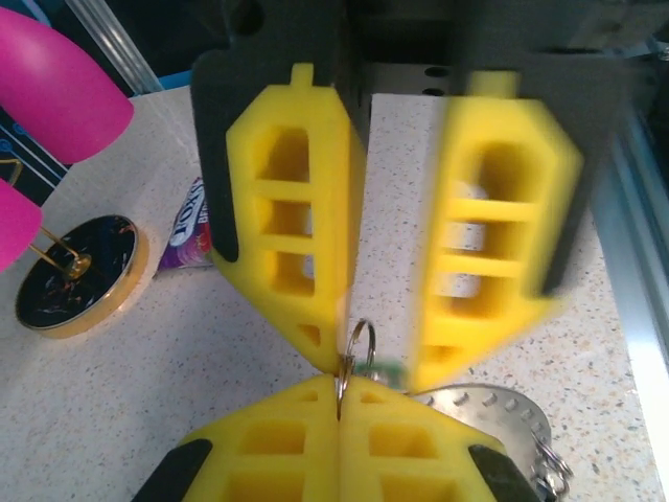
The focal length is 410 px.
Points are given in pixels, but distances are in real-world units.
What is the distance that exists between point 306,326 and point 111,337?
38.9cm

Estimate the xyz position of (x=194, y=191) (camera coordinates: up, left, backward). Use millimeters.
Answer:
(66, 157, -456)

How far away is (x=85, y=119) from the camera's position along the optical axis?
0.323 meters

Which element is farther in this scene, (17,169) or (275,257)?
(17,169)

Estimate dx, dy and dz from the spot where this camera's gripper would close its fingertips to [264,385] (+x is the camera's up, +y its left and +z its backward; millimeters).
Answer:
(-73, 56, -230)

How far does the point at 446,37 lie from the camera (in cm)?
8.6

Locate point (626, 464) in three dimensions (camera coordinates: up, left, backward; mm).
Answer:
(-121, -164, -227)

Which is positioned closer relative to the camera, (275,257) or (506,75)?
(506,75)

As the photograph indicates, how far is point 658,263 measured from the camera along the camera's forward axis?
0.293m

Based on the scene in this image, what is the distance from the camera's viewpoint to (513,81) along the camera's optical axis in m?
0.061

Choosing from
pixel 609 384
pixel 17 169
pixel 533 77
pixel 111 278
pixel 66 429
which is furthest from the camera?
pixel 17 169

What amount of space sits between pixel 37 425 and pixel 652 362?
49.3 cm

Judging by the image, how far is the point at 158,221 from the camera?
1.622 ft

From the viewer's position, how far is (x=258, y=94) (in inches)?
2.73

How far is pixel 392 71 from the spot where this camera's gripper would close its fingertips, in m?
0.083

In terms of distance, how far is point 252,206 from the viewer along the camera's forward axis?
3.06 inches

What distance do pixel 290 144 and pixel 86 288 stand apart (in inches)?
17.18

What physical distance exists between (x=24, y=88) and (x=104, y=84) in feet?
0.185

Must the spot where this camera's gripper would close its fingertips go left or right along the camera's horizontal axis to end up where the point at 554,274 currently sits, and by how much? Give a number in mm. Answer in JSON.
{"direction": "right", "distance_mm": 38}

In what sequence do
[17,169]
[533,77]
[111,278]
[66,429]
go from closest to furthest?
[533,77] → [66,429] → [111,278] → [17,169]

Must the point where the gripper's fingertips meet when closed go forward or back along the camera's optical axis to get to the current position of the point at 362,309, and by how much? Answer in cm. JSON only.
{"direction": "forward", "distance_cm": 24.4}

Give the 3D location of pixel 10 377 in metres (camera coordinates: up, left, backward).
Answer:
(-0.129, 0.331, -0.411)

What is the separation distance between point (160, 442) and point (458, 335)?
321 millimetres

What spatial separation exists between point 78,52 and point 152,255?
0.214m

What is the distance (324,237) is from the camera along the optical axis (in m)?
0.077

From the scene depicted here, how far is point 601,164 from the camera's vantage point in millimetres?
63

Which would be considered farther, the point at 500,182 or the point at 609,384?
the point at 609,384
